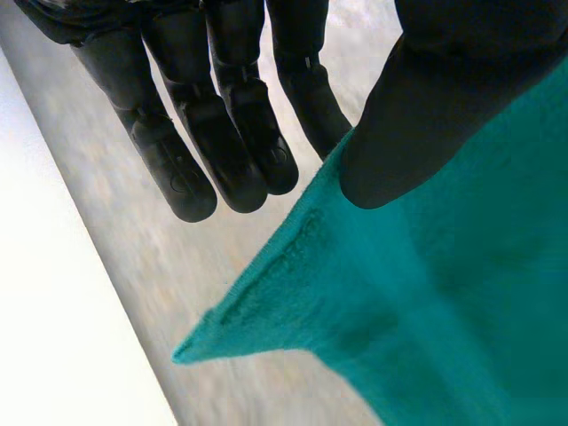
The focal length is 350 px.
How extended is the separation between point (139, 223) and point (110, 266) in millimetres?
100

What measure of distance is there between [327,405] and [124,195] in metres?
0.542

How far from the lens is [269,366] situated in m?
0.563

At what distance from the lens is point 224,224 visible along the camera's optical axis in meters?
0.648

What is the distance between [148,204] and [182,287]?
18.6 centimetres

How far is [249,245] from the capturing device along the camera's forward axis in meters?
0.627

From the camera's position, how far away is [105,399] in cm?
54.4

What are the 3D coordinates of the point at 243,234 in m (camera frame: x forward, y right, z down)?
(0.635, -0.075, 0.034)

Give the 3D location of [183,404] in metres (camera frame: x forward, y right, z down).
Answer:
(0.571, -0.168, 0.311)

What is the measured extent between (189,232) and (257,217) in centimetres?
13.4

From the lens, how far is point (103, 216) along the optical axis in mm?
708

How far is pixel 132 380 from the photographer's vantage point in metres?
0.578

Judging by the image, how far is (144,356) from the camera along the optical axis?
0.612m

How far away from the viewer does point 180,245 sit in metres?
0.654

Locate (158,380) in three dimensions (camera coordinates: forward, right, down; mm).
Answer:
(593, -217, 282)

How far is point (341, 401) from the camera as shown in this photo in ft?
1.735
